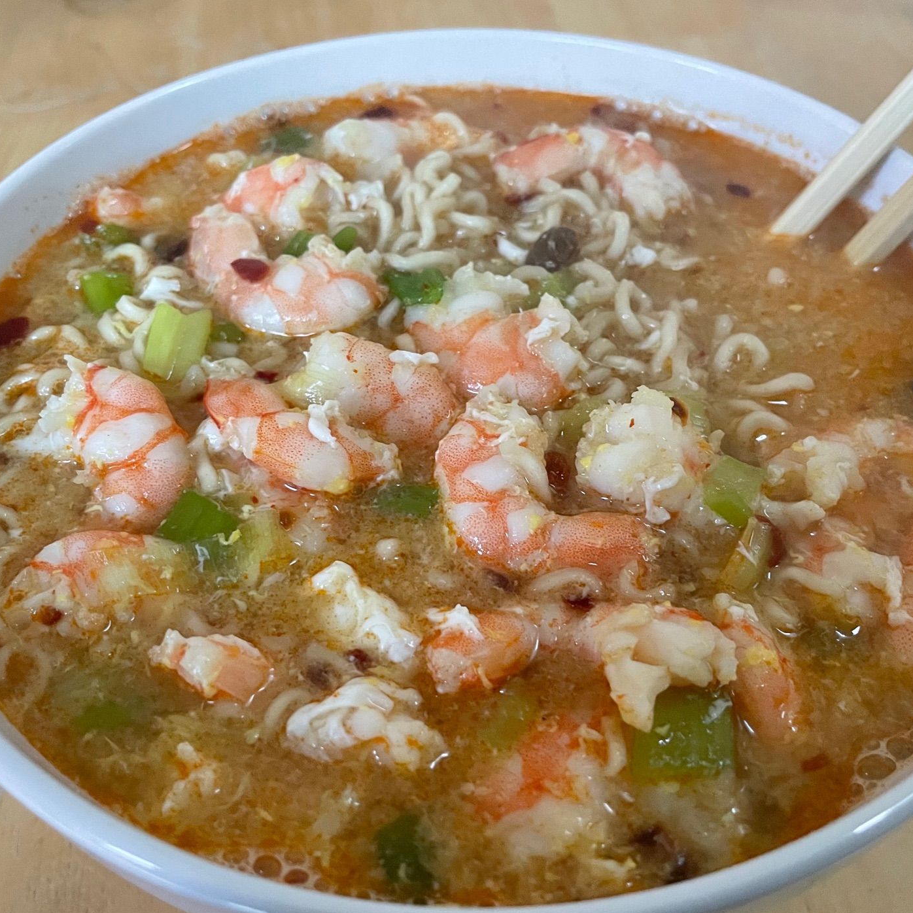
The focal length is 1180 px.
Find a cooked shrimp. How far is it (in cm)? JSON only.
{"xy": [860, 445], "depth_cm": 22.5}
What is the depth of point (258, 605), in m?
0.203
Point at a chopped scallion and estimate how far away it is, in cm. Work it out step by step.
Position in the image: (405, 854)
Edge pixels: (393, 819), (418, 895)
Span in the image = √((418 - 393)² + (895 - 819)²) = 80 px
Physical span ≈ 1.2 cm
Depth = focal length · physical span / span in the image = 1180 · 1.2 / 80 = 17.7 cm
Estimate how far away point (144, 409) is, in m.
0.215
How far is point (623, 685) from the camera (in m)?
0.182
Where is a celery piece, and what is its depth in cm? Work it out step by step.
Position in the image: (685, 736)
Edge pixels: (631, 773), (729, 705)
Span in the image = √((729 - 631)² + (773 - 705)²) = 119 px
Physical span ≈ 1.9 cm
Depth = focal length · physical span / span in the image = 1180 · 1.9 / 119 = 18.8 cm
